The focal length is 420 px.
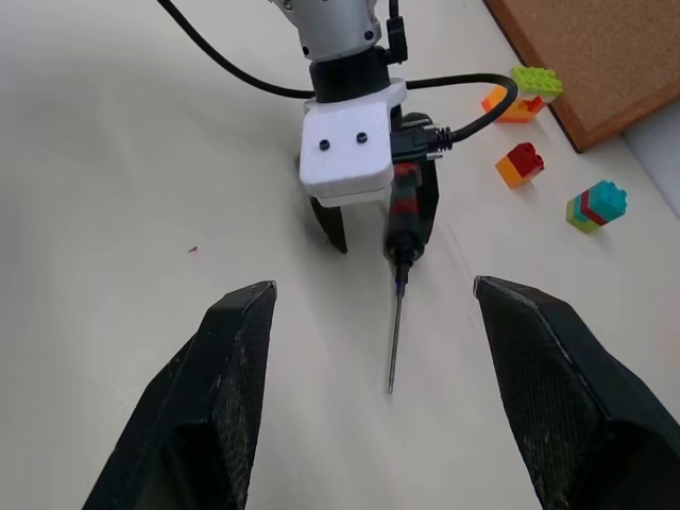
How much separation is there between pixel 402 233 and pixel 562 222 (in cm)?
24.6

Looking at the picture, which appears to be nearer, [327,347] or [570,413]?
[570,413]

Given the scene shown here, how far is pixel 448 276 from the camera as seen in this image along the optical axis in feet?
1.16

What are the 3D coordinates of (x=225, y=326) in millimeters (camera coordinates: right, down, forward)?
(-19, 12, 73)

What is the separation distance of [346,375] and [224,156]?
182mm

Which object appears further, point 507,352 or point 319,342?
point 319,342

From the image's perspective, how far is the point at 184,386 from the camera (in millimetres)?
63

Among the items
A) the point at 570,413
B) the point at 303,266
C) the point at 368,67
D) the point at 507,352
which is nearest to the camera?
the point at 570,413

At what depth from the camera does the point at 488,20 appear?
0.59 metres

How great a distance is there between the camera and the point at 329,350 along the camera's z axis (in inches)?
11.10

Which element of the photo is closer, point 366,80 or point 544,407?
point 544,407

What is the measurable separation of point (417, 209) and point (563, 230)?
224 mm

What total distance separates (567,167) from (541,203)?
97 millimetres

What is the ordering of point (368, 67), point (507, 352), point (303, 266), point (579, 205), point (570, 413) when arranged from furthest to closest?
point (579, 205) > point (303, 266) > point (368, 67) > point (507, 352) > point (570, 413)

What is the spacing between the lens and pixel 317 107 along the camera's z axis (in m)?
0.24

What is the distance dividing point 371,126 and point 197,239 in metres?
0.14

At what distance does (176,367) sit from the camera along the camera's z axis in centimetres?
6.7

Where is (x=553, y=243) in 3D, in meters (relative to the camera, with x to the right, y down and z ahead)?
(0.224, -0.013, 0.433)

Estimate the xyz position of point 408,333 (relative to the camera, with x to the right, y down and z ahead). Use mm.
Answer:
(54, 57, 311)

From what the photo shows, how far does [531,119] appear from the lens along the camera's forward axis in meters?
0.51

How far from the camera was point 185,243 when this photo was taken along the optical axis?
27.7 cm

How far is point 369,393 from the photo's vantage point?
28.0 cm

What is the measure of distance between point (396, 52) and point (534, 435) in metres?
0.23
